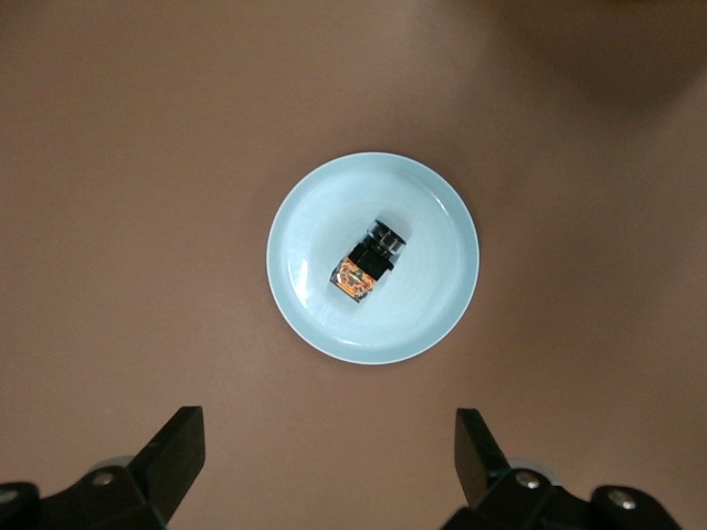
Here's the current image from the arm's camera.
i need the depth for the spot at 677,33 37.3 centimeters.
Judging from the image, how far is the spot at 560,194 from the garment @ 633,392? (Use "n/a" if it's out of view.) n/a
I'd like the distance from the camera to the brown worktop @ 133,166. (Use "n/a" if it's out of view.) 38.3 centimeters.
